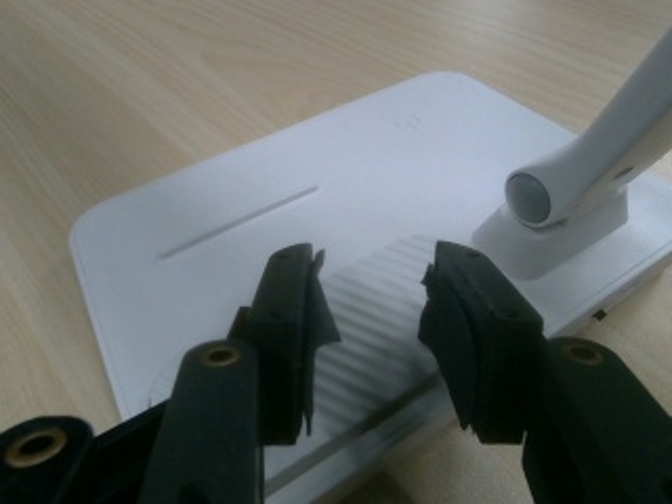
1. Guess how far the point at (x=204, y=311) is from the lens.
4.5 inches
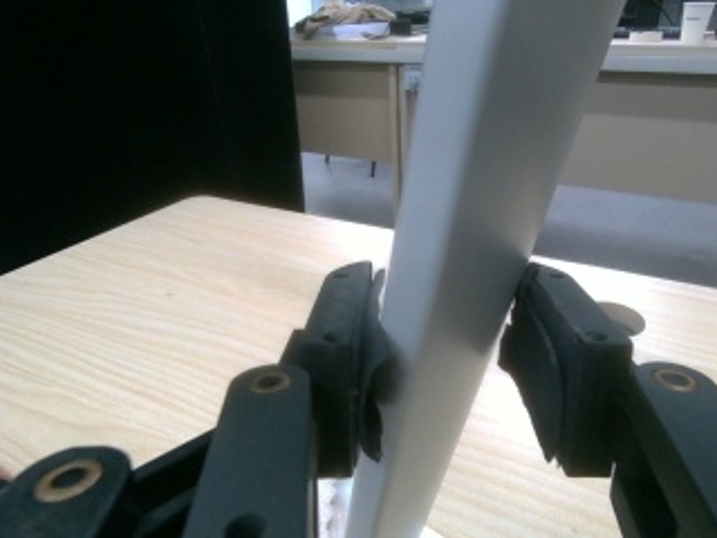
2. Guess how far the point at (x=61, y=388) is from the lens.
13.9 inches
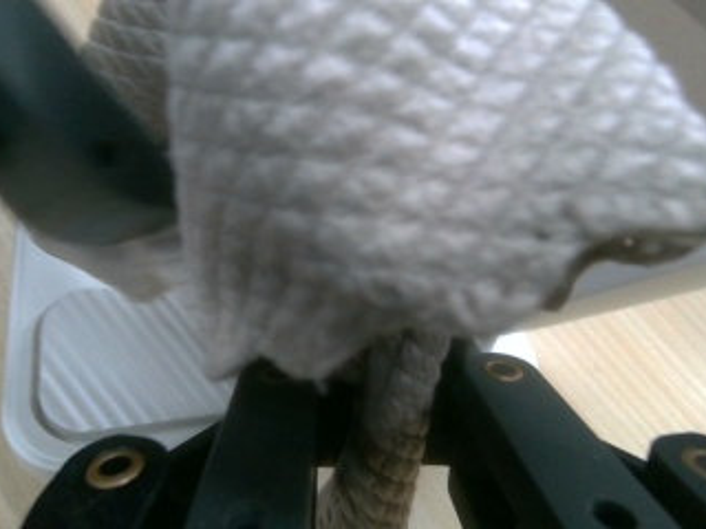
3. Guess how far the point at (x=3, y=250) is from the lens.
5.4 inches
